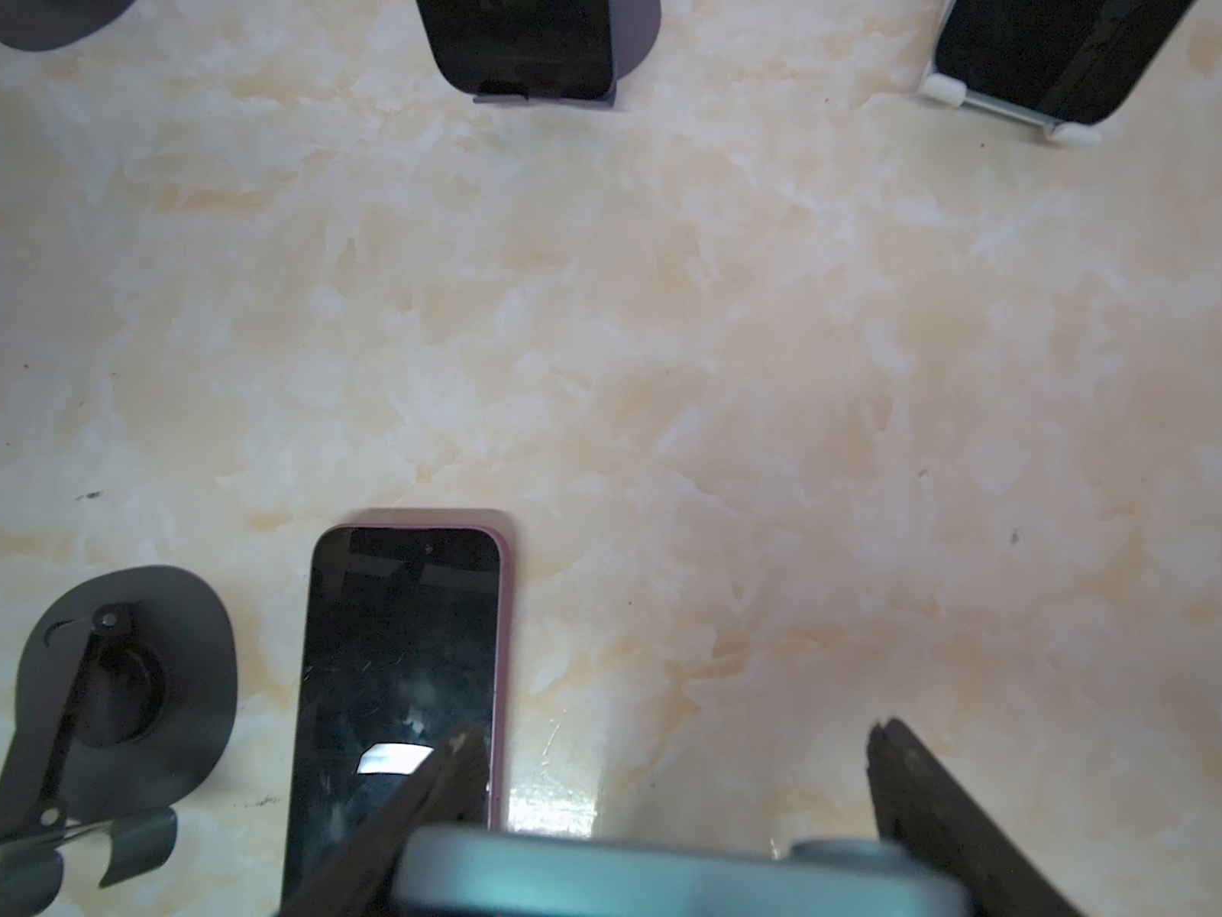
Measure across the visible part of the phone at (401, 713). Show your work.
True size ≈ 7.3 cm
Opposite edges: (298, 709), (502, 717)
Apparent size = √((502 − 298)² + (717 − 709)²) = 204 px
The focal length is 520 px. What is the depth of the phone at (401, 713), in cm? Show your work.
Depth = focal length × true size / apparent size = 520 × 7.3 / 204 = 18.6 cm
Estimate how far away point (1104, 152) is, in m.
0.213
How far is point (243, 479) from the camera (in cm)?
20.2
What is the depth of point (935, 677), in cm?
18.5
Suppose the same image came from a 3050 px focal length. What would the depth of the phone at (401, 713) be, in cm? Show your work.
Depth = focal length × true size / apparent size = 3050 × 7.3 / 204 = 109.1 cm
